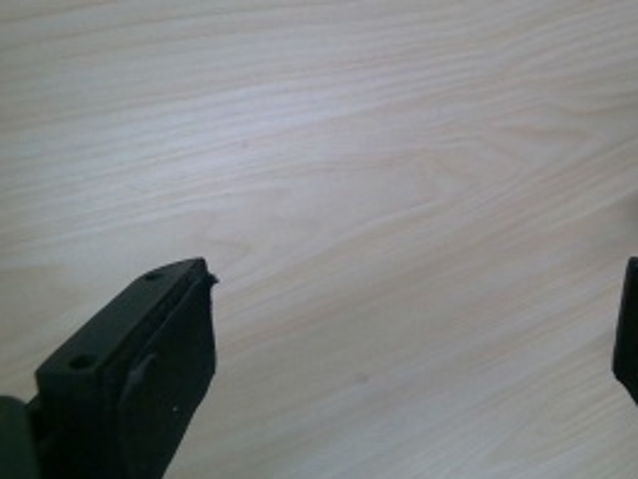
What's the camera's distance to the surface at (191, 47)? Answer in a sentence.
It's roughly 10.6 inches from the lens.

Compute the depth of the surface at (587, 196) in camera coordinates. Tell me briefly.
About 13.4 inches.

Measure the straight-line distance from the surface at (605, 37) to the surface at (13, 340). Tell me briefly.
Around 15.5 inches, point to point.

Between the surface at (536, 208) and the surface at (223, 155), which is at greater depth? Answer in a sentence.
I'd go with the surface at (536, 208).

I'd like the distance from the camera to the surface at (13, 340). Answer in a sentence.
I'd estimate 9.4 inches.

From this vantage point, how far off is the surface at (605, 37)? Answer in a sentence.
I'd say 13.9 inches.

